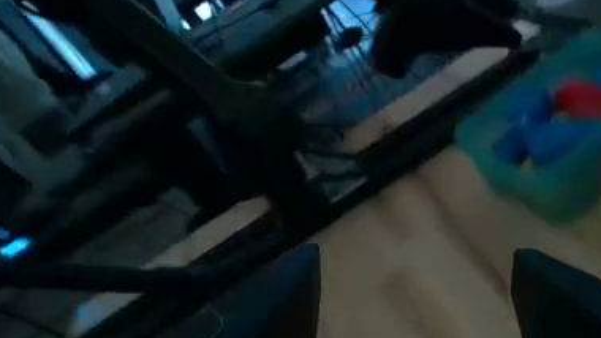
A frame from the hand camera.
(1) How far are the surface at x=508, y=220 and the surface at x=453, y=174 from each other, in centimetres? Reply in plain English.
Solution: Approximately 10.9 centimeters.
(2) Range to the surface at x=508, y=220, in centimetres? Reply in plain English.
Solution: Maybe 43.2 centimeters.
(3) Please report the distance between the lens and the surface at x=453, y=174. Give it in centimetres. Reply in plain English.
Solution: Its depth is about 53.2 centimeters.
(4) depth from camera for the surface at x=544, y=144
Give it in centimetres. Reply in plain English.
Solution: Close to 38.1 centimeters.
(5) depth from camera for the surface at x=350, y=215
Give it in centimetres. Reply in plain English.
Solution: It's 58.4 centimeters away.
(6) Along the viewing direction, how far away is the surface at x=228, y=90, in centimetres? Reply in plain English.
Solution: It's 53.4 centimeters away.
